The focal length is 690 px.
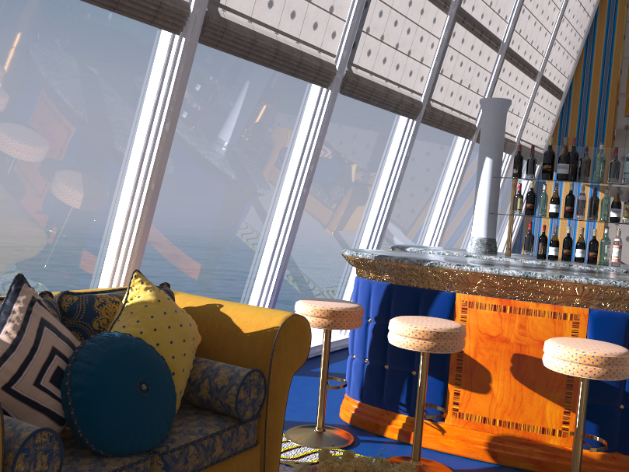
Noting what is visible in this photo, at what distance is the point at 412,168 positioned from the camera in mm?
28820

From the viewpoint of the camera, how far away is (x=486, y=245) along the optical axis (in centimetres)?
498

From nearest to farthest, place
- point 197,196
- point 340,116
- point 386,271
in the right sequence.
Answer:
point 386,271 < point 197,196 < point 340,116

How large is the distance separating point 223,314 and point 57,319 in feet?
2.71

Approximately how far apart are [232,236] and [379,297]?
21.8 m

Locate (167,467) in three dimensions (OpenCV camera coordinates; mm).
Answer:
(-517, 817, 2447)

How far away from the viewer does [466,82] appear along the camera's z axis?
6.89 metres

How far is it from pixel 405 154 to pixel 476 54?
144cm

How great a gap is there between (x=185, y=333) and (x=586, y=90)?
8.55 metres

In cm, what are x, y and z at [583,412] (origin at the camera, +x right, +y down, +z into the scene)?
(125, 82, 314)

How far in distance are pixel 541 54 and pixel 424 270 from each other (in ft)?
18.5

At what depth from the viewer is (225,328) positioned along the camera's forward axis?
3061 millimetres

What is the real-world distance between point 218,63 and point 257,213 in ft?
18.4

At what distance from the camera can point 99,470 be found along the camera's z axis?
87.7 inches

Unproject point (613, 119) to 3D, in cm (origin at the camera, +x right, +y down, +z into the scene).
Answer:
(419, -163, 951)

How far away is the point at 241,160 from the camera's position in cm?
2535

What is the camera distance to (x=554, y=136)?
9943 millimetres

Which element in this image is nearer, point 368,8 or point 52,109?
point 368,8

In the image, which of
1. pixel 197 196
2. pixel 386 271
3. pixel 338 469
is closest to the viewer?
pixel 338 469

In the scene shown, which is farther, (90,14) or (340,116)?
(340,116)

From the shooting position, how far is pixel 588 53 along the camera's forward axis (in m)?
9.69

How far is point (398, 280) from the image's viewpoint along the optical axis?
4.00 m

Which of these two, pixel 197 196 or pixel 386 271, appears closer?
pixel 386 271
